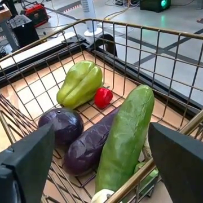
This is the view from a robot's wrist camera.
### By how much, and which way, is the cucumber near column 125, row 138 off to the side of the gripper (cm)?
3.6 cm to the right

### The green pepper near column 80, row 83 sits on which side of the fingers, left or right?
left

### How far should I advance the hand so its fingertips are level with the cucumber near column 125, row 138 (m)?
0.083 m

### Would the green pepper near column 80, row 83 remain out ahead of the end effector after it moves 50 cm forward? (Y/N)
N

